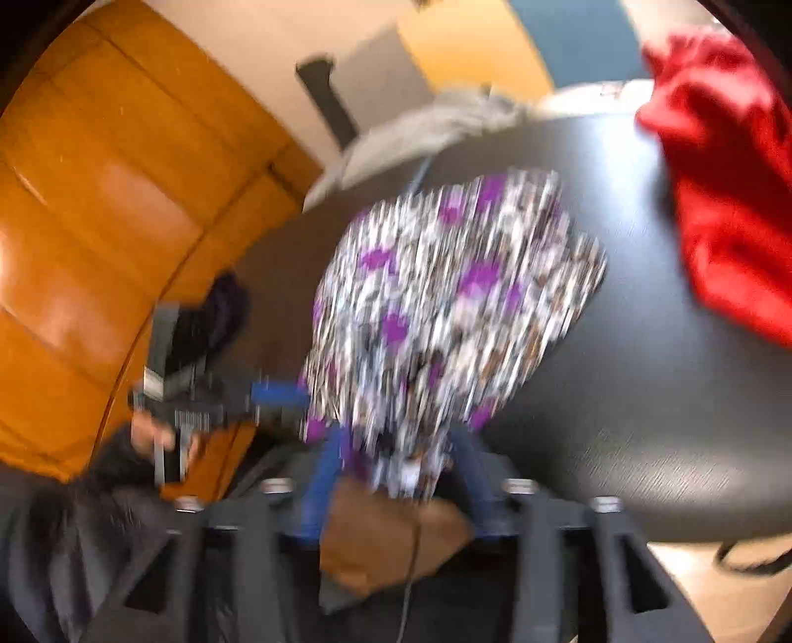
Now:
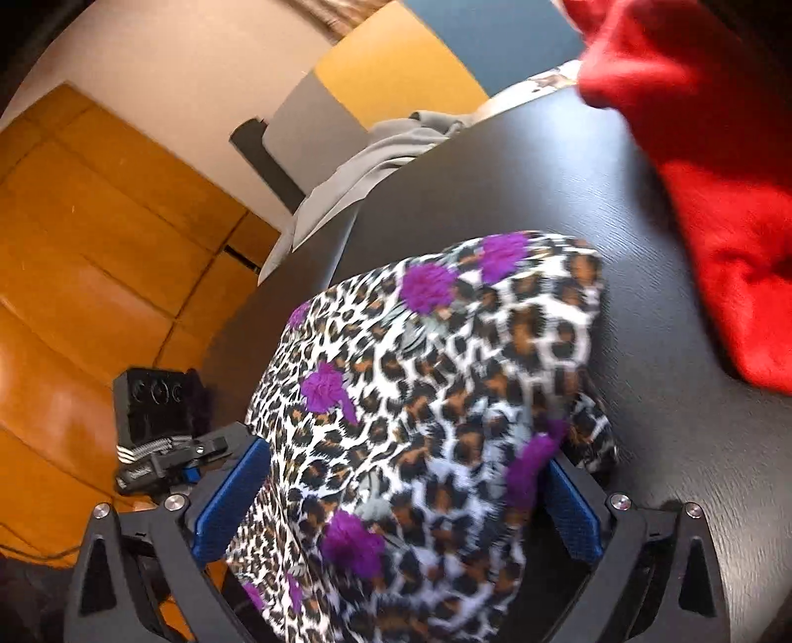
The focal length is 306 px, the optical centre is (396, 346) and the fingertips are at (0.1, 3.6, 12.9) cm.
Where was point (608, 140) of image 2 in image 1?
[644, 156]
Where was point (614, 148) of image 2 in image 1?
[646, 162]
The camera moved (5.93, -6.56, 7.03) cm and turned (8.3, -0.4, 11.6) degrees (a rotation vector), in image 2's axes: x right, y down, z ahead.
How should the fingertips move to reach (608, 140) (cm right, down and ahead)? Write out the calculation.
Same point in image 1: (644, 156)
Lens distortion: too large to triangulate
Estimated depth: about 14.2 cm
Right of the camera: about 15.4 cm
Down from the camera: about -15.0 cm
Offset = (right, down, depth) - fingertips = (15.4, -15.0, 14.2) - (0.1, 3.6, 12.9) = (15.3, -18.6, 1.3) cm
Between the fingers? no
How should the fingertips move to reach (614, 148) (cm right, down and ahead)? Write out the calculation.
Same point in image 1: (646, 162)
Lens distortion: too large to triangulate
Estimated depth: about 13.6 cm
Right of the camera: about 15.2 cm
Down from the camera: about -13.8 cm
Offset = (right, down, depth) - fingertips = (15.2, -13.8, 13.6) - (0.1, 3.6, 12.9) = (15.1, -17.4, 0.7) cm
Between the fingers? no
